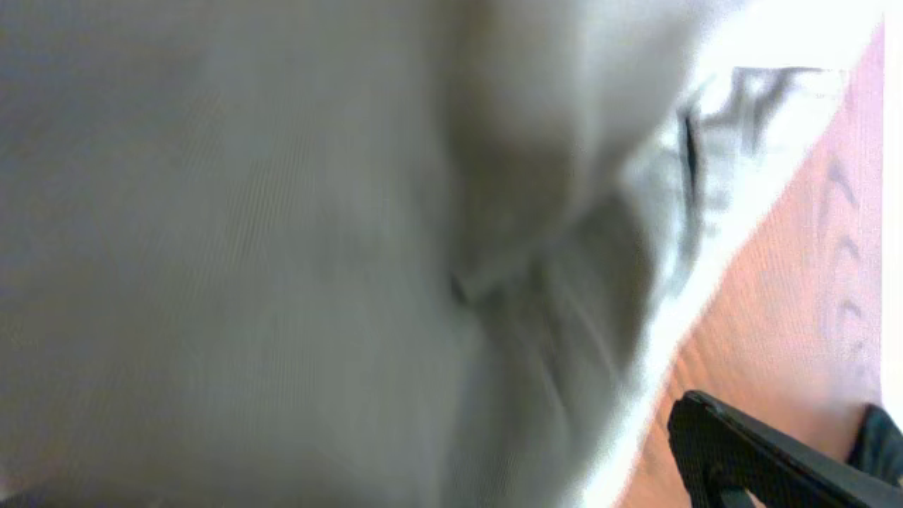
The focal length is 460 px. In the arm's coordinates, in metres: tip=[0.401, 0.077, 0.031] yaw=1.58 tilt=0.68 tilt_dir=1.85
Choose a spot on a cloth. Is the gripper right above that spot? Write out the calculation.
Cloth: pixel (271, 155)
Where the gripper would land: (357, 340)
Error right in the picture ≈ -0.019 m
Error up in the picture ≈ 0.051 m
Picture right, in the arm's axes = (cos(yaw), sin(yaw)) = (cos(1.58), sin(1.58)) = (-0.009, 1.000)
Picture up, in the arm's axes = (-sin(yaw), cos(yaw)) = (-1.000, -0.009)
Move = error right × picture right + error up × picture up = -0.019 × (-0.009, 1.000) + 0.051 × (-1.000, -0.009) = (-0.051, -0.019) m
New position = tip + move = (0.401, 0.077) + (-0.051, -0.019) = (0.350, 0.058) m
Distance to move = √((-0.051)² + (-0.019)²) = 0.054 m
Lined up (within 0.02 m)? 0.054 ≥ 0.02, so no
